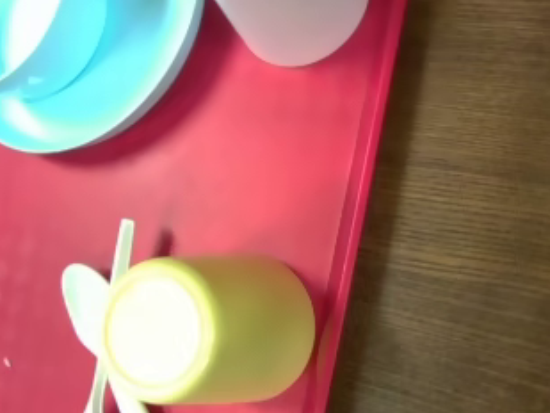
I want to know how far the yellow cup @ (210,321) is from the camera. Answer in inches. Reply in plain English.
The camera is separated from the yellow cup @ (210,321) by 8.4 in.
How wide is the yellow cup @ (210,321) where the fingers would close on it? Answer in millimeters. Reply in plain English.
A gripper closing on the yellow cup @ (210,321) needs an opening of about 58 mm.
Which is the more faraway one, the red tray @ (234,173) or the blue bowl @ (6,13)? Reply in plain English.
For the red tray @ (234,173) versus the blue bowl @ (6,13), the deeper object is the blue bowl.
